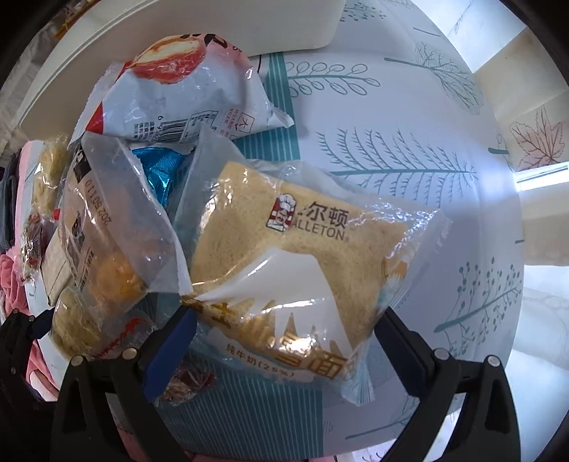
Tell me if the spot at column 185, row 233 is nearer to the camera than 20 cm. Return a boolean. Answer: true
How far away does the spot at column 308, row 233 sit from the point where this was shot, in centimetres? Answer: about 9.6 cm
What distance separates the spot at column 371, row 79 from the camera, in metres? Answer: about 0.124 m
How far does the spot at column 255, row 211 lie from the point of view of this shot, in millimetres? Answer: about 98 mm
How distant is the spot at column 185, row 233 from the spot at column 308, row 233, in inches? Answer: about 2.3 in
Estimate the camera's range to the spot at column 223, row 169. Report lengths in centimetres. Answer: about 9.9 cm
